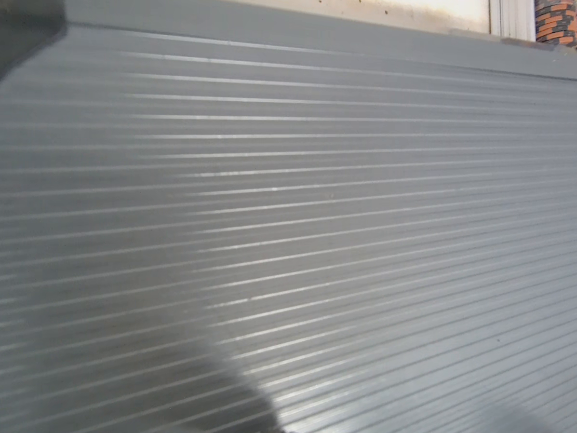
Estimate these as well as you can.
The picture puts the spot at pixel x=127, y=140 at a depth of 8.1 cm.
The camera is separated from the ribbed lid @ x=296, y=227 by 9.9 cm.
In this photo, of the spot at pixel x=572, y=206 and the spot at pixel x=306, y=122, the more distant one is the spot at pixel x=572, y=206.
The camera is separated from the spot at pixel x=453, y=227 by 12.7 cm.
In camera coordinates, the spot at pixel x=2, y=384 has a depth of 6.4 cm.
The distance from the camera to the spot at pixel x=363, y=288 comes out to 10.7 cm.
